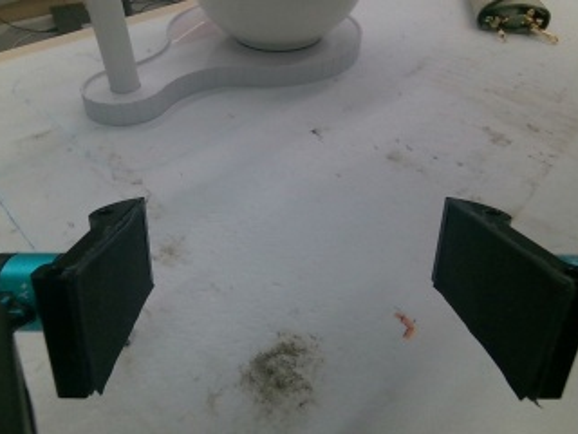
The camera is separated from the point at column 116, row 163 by two hundred twenty-four millimetres.
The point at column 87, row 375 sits seventy millimetres from the camera.
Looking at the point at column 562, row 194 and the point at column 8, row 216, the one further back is the point at column 562, row 194.
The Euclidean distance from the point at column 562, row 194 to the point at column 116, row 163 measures two hundred fifty-three millimetres.
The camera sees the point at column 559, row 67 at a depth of three hundred fifty-four millimetres.
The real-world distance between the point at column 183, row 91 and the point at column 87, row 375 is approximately two hundred forty-four millimetres.
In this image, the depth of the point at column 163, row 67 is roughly two hundred eighty-two millimetres.
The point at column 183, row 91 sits two hundred seventy-eight millimetres from the camera.
